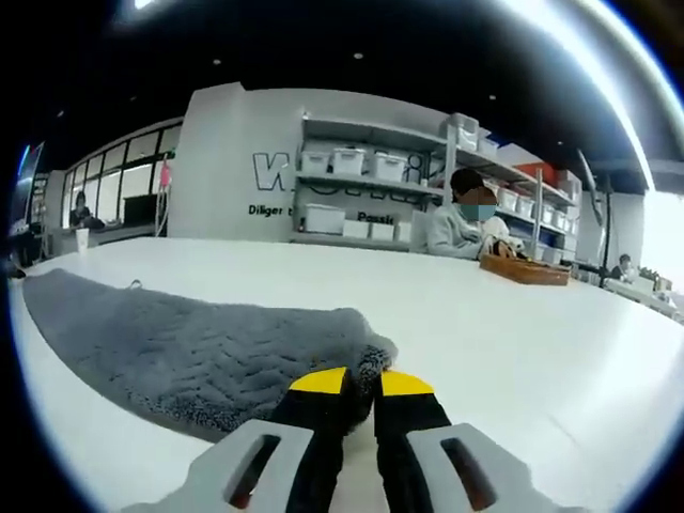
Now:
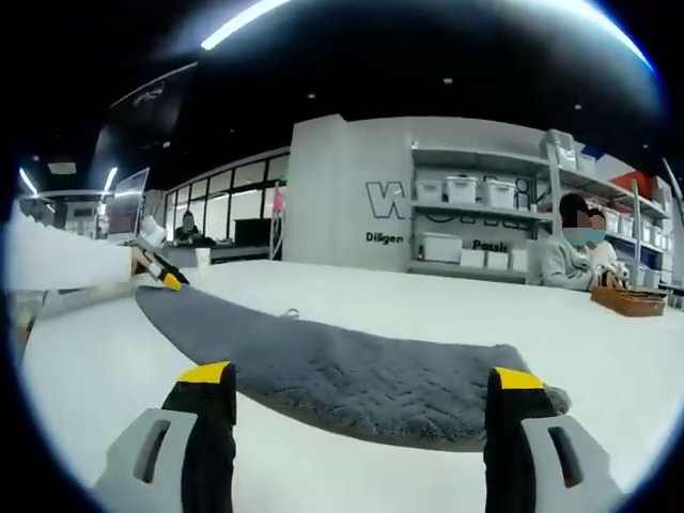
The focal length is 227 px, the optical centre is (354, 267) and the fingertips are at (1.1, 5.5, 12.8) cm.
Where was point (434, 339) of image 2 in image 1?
[263, 303]
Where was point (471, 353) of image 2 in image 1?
[297, 318]
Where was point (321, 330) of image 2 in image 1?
[145, 297]
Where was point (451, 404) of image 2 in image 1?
[239, 381]
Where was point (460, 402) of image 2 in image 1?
[254, 379]
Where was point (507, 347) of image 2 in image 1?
[349, 311]
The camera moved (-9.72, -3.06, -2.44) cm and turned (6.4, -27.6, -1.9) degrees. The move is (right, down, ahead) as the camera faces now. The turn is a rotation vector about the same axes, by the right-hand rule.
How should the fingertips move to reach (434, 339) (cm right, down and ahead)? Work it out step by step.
Match in image 1: (263, 303)
Lens distortion: too large to triangulate
Depth ≈ 30.6 cm
Right of the camera ≈ 11.7 cm
Down from the camera ≈ 10.6 cm
From the fingertips = (right, down, depth) - fingertips = (11.7, 10.6, 30.6) - (1.1, 5.5, 12.8) = (10.6, 5.1, 17.8) cm
Between the fingers? no
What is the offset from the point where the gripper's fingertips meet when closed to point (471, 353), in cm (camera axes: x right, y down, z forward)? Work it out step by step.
Match in image 1: (297, 318)
Lens distortion: too large to triangulate
Depth ≈ 24.2 cm
Right of the camera ≈ 14.7 cm
Down from the camera ≈ 10.8 cm
From the fingertips = (right, down, depth) - fingertips = (14.7, 10.8, 24.2) - (1.1, 5.5, 12.8) = (13.6, 5.3, 11.4) cm
Between the fingers? no
